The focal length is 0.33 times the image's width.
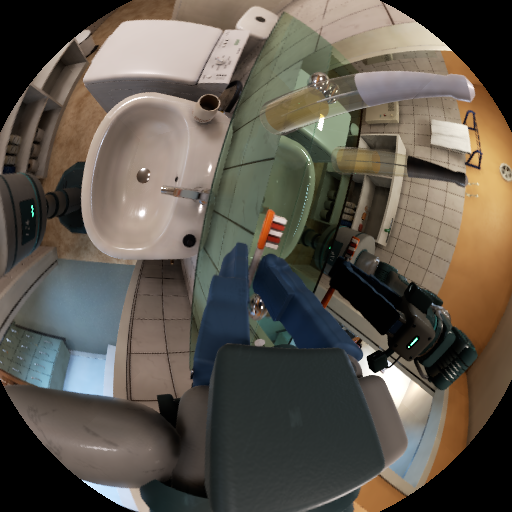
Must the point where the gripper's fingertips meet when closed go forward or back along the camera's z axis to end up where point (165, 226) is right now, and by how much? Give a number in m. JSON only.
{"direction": "forward", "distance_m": 0.367}

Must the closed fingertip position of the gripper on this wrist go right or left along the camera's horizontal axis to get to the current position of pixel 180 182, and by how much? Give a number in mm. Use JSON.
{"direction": "left", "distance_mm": 233}

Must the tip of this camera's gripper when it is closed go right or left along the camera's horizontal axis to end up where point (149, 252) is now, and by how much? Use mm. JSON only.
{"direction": "left", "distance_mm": 356}

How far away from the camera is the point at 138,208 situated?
537 millimetres

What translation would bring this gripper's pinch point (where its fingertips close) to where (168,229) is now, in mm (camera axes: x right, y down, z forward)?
(-282, -92, 367)

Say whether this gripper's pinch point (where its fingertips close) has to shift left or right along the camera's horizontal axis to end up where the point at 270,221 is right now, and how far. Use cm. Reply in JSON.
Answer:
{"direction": "right", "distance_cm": 2.1}

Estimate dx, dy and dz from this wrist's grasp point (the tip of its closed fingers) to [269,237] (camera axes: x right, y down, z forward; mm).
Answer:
(20, -17, -27)

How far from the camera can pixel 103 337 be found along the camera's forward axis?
1226 millimetres

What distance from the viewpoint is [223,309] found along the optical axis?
7.2 centimetres

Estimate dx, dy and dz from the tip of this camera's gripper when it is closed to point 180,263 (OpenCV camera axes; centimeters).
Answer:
(-59.8, 5.7, 113.9)

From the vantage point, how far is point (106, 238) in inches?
16.71

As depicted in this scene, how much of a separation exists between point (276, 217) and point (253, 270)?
4.5 cm

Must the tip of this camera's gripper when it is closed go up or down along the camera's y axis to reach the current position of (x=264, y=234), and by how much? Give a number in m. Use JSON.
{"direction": "up", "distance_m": 0.019}

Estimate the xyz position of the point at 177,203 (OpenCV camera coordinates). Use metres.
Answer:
(-0.256, -0.171, 0.500)

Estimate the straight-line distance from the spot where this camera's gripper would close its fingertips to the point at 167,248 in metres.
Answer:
0.49

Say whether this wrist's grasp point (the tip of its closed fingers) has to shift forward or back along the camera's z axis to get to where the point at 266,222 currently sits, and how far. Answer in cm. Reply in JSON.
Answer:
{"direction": "back", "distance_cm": 3.1}

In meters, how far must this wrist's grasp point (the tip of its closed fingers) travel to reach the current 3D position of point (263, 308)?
0.09

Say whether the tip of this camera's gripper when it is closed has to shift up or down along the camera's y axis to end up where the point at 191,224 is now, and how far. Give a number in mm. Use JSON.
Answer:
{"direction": "up", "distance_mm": 111}

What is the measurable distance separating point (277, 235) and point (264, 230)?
0.01 meters
